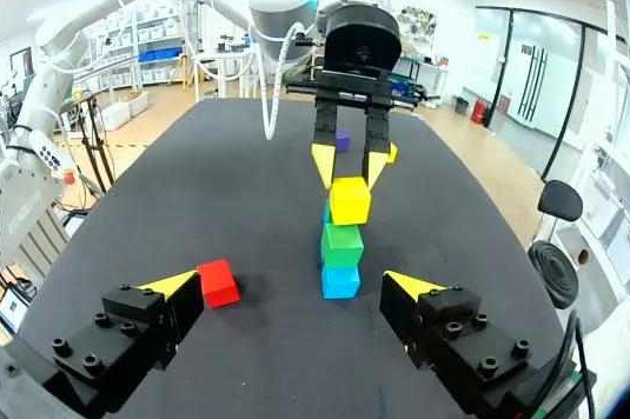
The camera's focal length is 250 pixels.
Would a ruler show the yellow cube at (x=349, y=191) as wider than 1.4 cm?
Yes.
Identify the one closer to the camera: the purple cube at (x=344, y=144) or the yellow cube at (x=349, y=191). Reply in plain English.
In the comparison between the purple cube at (x=344, y=144) and the yellow cube at (x=349, y=191), the closer to the camera is the yellow cube.
